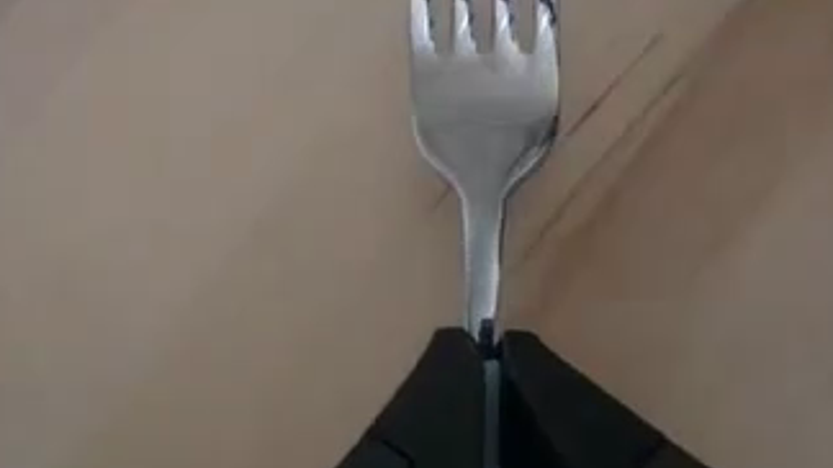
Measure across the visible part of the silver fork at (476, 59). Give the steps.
Physical size ≈ 2.2 cm
Edges: (412, 59), (556, 59)
Apparent size = 556 - 412 = 144 px
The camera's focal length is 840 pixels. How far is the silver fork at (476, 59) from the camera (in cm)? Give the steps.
Distance from the camera = focal length · physical size / apparent size = 840 · 2.2 / 144 = 12.8 cm
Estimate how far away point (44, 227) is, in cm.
14.8
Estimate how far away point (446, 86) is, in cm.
12.5
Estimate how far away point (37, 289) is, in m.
0.145
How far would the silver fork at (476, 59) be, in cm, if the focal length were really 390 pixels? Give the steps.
Distance from the camera = focal length · physical size / apparent size = 390 · 2.2 / 144 = 6.0 cm
